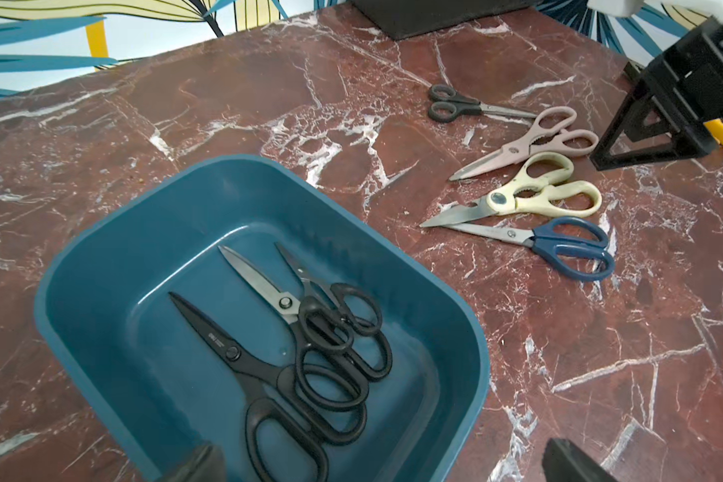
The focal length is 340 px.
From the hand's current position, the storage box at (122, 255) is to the left.
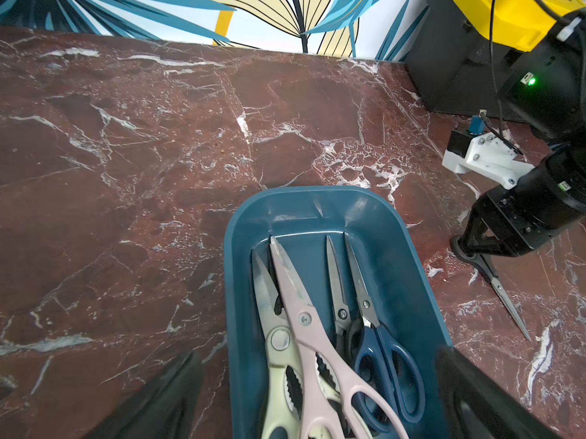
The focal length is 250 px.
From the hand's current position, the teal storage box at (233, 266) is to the left.
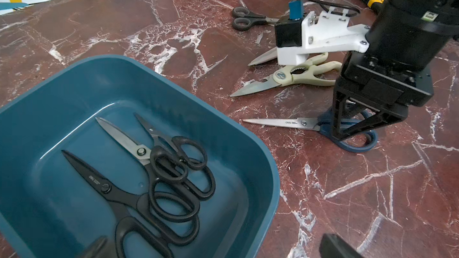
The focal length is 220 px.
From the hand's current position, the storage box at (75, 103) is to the left.
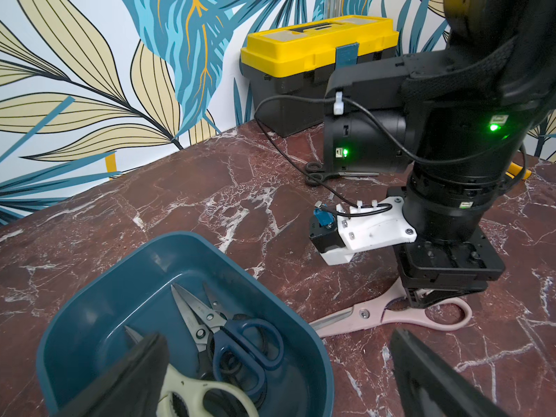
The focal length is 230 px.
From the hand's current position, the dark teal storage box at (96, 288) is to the left.
